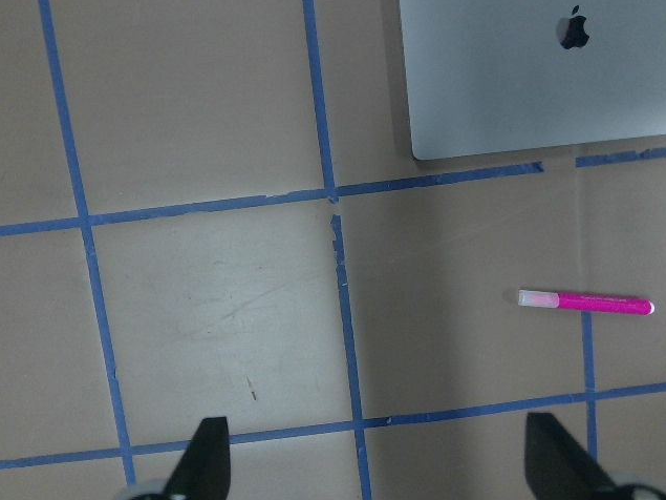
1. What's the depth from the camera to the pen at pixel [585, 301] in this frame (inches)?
18.7
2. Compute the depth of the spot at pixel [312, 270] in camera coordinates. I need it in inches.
18.8
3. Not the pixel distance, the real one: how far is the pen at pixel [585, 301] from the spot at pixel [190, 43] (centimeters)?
45.1
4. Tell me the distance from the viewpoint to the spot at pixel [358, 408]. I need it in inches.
19.6
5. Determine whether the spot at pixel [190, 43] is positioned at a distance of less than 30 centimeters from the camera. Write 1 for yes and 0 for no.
0
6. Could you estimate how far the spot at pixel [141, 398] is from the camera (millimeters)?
495
